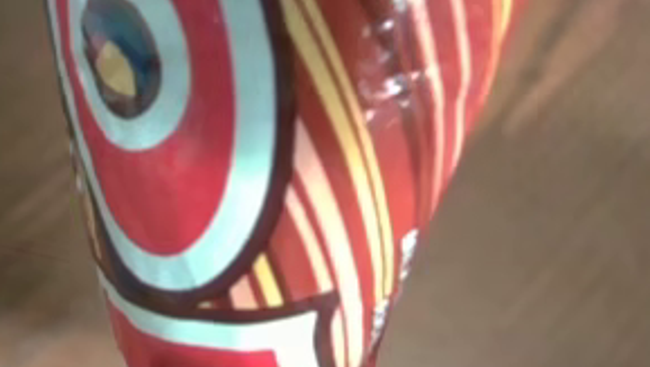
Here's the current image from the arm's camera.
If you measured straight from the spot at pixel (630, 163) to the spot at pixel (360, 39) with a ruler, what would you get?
9.5 inches
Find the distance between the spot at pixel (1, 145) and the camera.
8.2 inches
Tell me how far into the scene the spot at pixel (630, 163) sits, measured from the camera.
10.5 inches
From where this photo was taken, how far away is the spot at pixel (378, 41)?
1.9 inches
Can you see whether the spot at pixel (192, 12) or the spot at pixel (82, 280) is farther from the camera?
the spot at pixel (82, 280)
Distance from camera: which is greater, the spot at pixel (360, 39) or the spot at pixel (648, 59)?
the spot at pixel (648, 59)
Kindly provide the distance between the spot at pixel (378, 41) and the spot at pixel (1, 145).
7.4 inches
